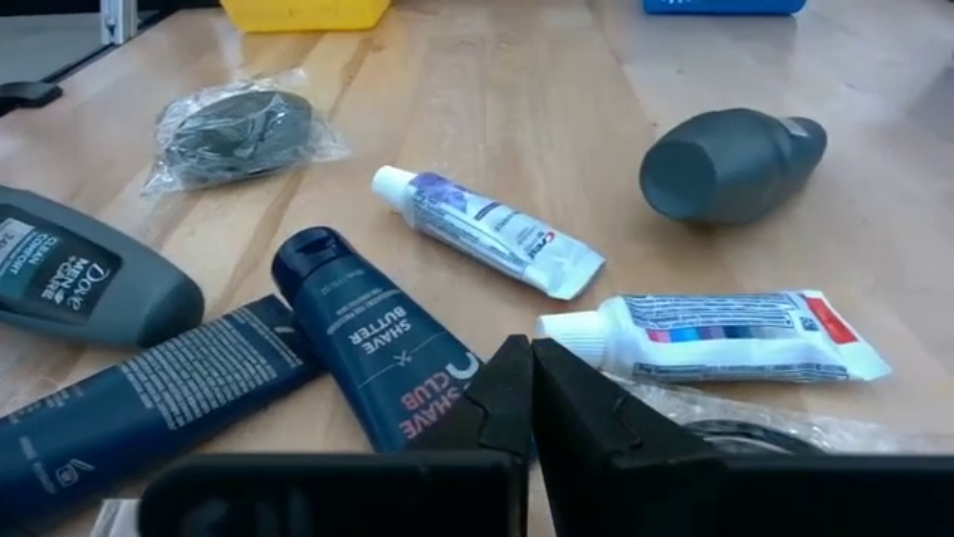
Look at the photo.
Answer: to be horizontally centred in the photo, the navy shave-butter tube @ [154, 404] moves right.
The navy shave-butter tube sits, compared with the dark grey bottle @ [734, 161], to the left in the photo.
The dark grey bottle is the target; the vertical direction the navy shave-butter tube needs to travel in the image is up.
